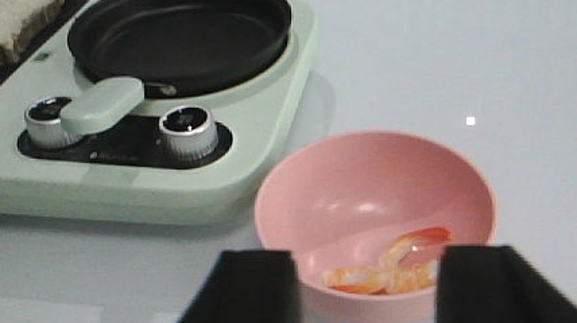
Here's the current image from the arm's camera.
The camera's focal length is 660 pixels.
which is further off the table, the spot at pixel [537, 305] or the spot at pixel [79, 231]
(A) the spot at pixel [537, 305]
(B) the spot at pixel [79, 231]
(A)
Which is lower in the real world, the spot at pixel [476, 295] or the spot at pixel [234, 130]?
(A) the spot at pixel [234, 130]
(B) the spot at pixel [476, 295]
(A)
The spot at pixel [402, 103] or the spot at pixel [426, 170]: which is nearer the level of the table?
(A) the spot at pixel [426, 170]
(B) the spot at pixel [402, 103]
(B)
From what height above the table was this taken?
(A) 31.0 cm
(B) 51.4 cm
(A)
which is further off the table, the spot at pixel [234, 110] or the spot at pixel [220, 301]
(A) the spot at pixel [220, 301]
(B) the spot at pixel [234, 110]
(A)
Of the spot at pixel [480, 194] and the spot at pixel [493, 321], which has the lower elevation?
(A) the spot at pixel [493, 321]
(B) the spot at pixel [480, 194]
(B)
